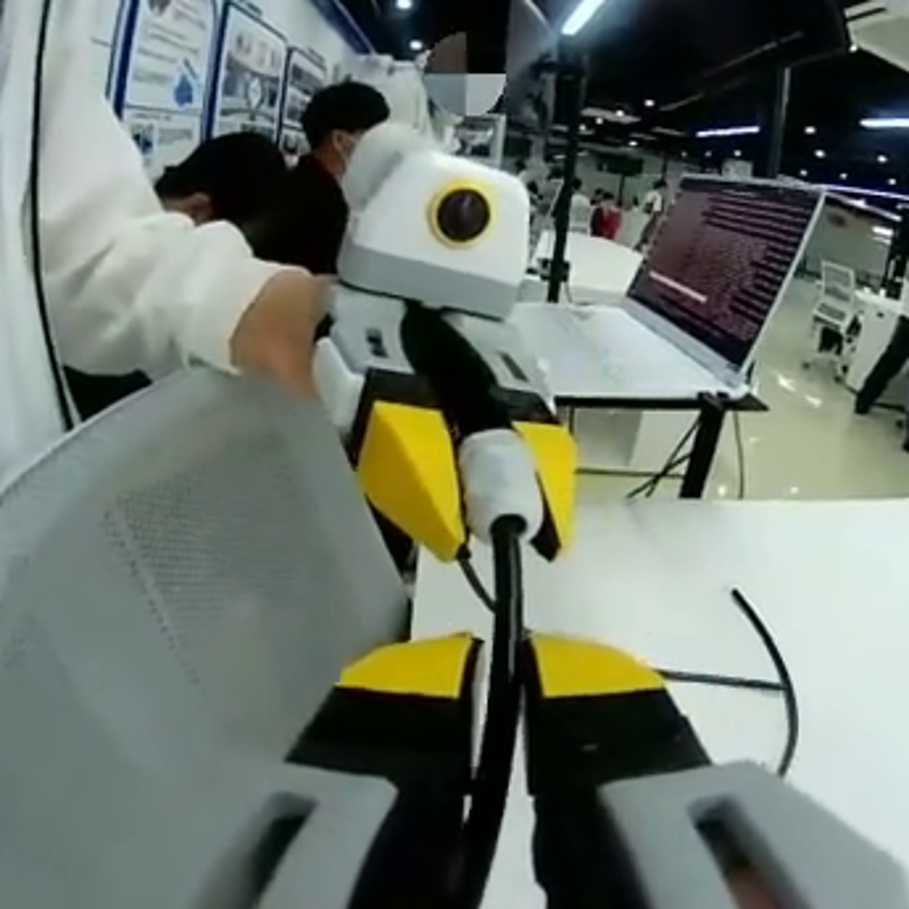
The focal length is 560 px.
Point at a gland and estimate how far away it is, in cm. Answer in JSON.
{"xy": [499, 480], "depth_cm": 14.4}
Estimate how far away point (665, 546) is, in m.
0.54
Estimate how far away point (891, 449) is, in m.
2.89
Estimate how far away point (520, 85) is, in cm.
132.4
